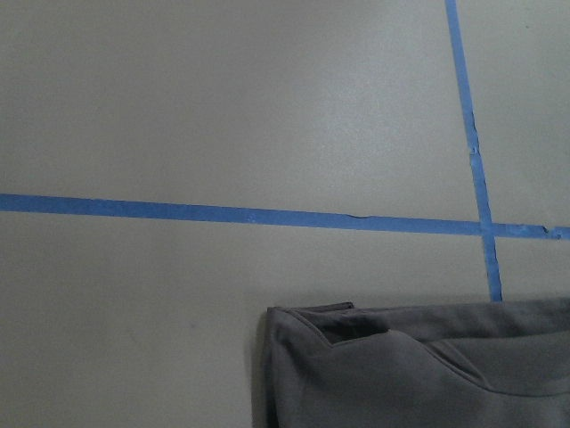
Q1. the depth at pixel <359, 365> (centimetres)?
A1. 24.6 centimetres

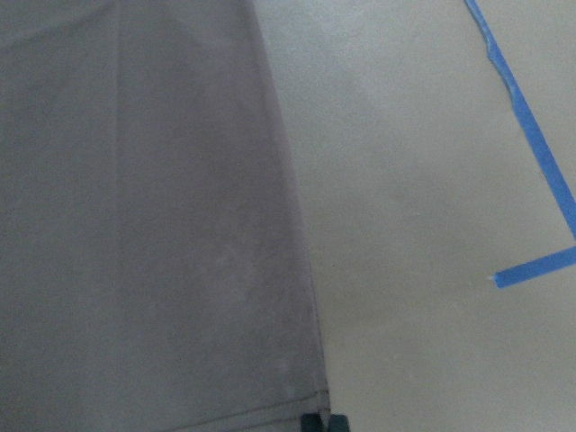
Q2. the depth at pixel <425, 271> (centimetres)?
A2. 27.4 centimetres

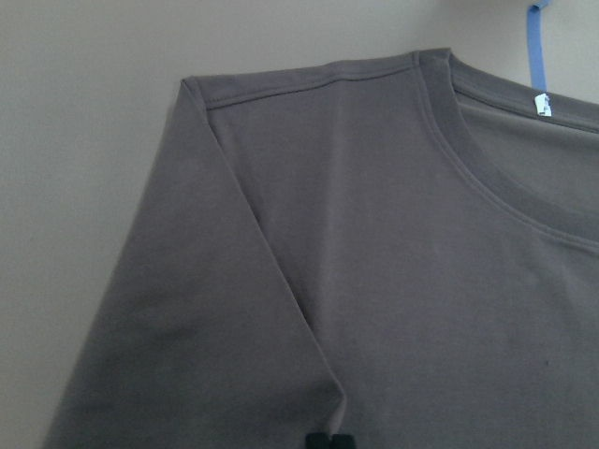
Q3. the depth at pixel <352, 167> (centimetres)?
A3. 23.1 centimetres

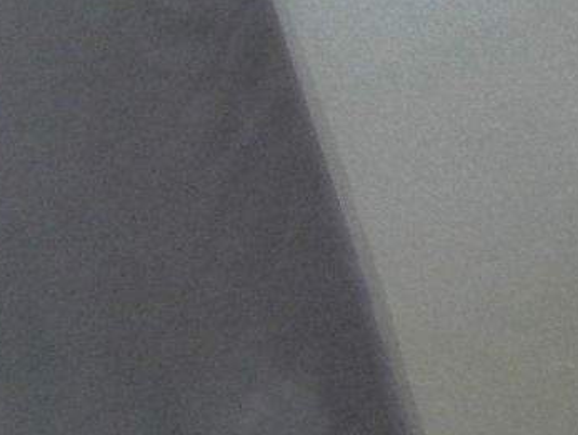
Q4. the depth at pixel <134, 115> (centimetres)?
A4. 27.7 centimetres

